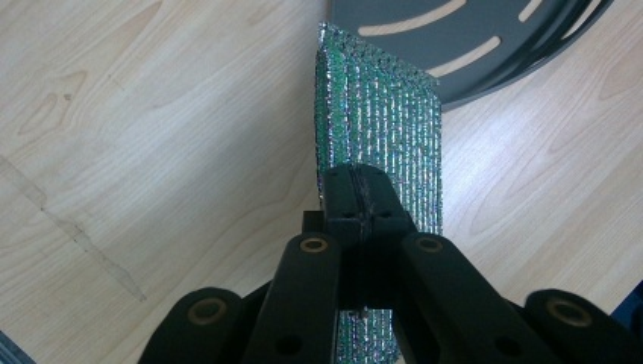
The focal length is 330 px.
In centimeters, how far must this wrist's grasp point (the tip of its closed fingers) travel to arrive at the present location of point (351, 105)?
4.4

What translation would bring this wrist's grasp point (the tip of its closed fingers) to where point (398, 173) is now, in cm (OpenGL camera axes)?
(2.6, 1.1, -4.0)

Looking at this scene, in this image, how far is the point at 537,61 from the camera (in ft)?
0.77

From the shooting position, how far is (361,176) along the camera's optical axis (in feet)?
0.36

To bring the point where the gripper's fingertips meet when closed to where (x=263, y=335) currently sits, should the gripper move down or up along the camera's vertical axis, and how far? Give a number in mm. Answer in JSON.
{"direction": "down", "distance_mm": 16}

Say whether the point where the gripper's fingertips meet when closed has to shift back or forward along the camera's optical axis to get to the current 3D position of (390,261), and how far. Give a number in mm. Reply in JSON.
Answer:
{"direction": "back", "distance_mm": 30}

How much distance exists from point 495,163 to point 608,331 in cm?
21.5

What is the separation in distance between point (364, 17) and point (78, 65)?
205 mm

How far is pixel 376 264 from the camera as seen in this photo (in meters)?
0.08

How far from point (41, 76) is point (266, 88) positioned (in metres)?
0.15

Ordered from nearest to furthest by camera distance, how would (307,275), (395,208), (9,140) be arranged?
(307,275)
(395,208)
(9,140)

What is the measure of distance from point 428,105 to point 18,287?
29.1 centimetres

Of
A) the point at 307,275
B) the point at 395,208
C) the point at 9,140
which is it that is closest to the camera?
the point at 307,275

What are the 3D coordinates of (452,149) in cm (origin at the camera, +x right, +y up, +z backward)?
(9.8, 2.5, -24.5)

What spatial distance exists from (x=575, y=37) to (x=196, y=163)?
266mm

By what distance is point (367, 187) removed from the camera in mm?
98

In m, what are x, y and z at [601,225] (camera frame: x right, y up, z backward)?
(0.216, -0.033, -0.252)

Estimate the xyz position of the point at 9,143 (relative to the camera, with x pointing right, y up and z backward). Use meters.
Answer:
(-0.214, 0.027, -0.224)

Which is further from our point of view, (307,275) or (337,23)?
(337,23)

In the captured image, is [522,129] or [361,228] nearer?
[361,228]

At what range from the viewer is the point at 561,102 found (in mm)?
251

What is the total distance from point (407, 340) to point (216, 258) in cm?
18.7

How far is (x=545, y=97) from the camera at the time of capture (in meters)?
0.25

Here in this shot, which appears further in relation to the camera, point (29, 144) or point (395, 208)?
point (29, 144)

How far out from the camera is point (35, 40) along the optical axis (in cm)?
22.5

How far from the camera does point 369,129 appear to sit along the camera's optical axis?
0.460ft

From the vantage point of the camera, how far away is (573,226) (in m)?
0.25
